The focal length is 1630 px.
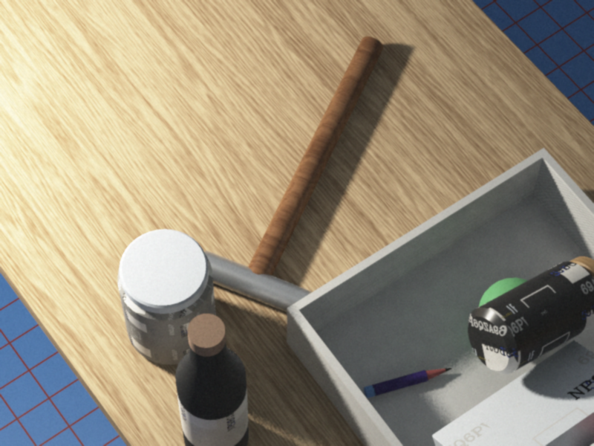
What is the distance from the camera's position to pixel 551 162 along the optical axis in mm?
1554

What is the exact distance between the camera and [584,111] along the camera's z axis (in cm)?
256.6

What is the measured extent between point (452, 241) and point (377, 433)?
0.24 metres

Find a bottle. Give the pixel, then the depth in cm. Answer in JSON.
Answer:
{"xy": [211, 388], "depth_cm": 134.5}

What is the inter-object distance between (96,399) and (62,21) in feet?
1.41

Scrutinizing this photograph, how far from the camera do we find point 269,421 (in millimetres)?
1505

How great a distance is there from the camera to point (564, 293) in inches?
56.41

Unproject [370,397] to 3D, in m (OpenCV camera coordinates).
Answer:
(0.069, 0.162, 1.514)

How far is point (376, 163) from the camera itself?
5.376 ft

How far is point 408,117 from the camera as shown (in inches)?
65.58

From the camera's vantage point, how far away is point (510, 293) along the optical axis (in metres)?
1.43

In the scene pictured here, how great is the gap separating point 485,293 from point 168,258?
0.30m

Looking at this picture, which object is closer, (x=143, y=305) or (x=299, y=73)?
(x=143, y=305)

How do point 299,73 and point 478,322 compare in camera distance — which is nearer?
point 478,322

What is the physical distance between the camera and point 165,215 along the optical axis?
1608mm

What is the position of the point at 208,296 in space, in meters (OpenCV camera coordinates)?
(-0.079, 0.065, 1.455)

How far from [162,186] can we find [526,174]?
1.182ft

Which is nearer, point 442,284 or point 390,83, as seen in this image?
point 442,284
